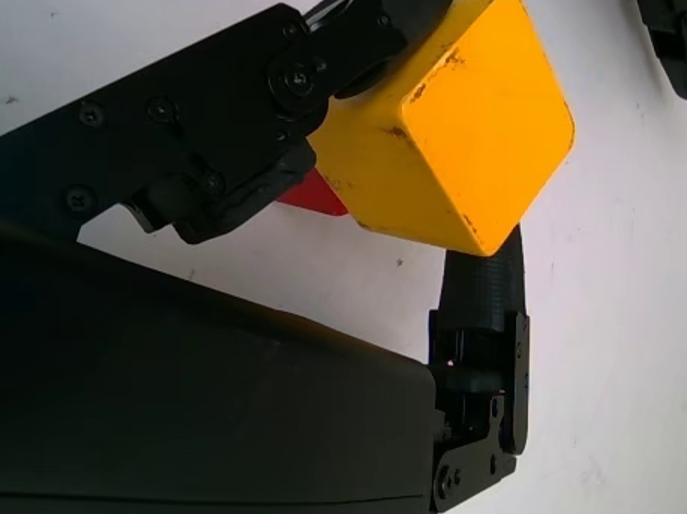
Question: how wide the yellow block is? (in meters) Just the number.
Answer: 0.068

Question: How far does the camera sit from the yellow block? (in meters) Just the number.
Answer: 0.129

